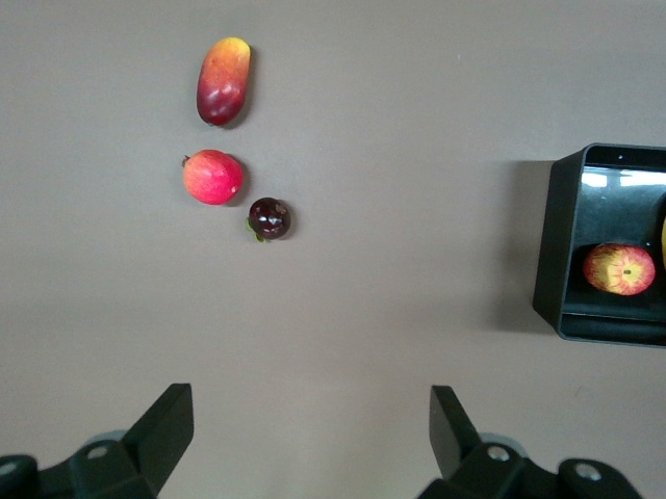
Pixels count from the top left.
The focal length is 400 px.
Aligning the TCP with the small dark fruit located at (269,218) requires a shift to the left.
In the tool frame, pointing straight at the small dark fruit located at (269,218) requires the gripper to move up.
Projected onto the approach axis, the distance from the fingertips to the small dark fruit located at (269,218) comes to 40.6 centimetres.
